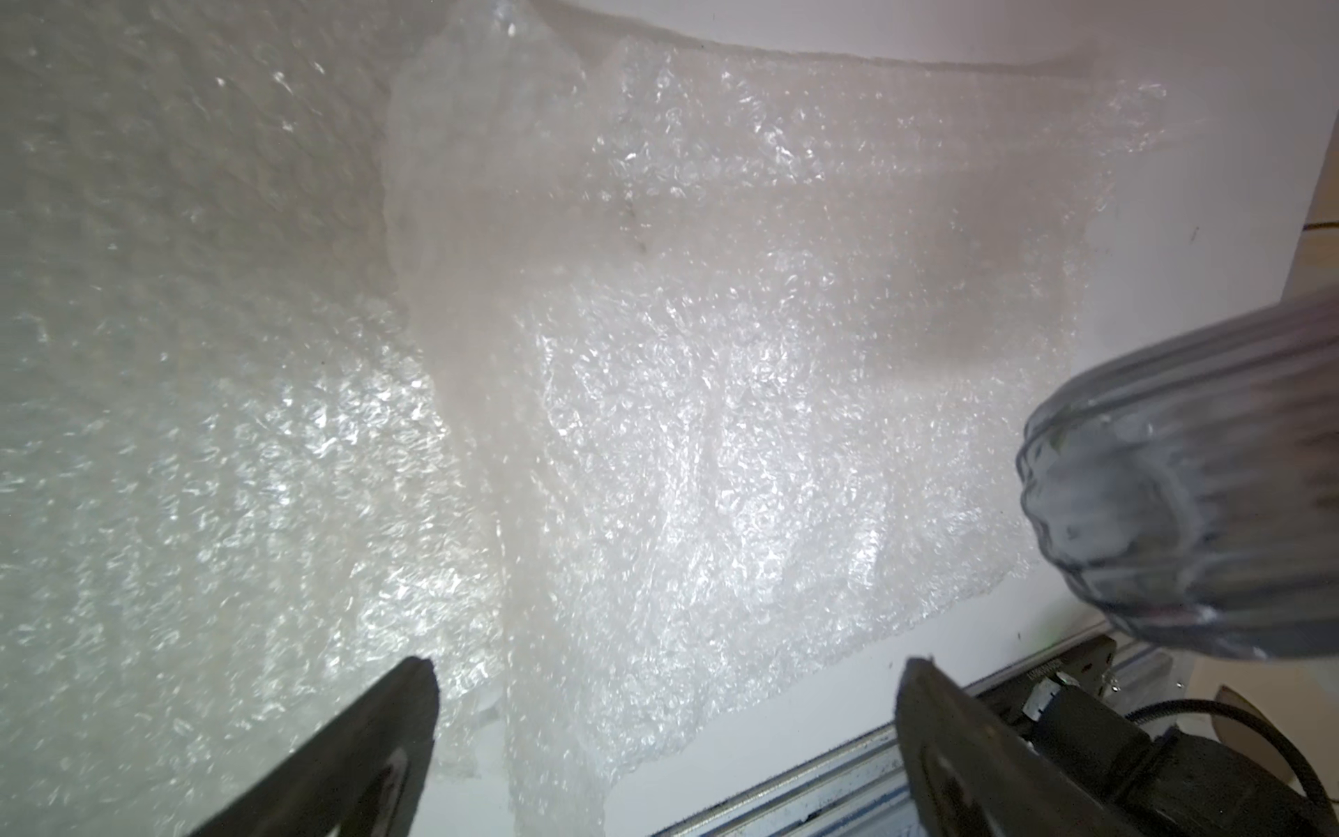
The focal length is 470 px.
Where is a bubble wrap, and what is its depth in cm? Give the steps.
Position in the image: (741, 266)
Edge pixels: (689, 739), (778, 55)
Apparent size = √((778 − 689)² + (739 − 55)²) = 690 px
Real size ≈ 32.5 cm
Depth = focal length × real size ÷ apparent size = 470 × 32.5 ÷ 690 = 22.1 cm
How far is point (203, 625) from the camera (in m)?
0.162
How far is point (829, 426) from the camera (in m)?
0.254
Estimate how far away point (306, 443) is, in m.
0.162
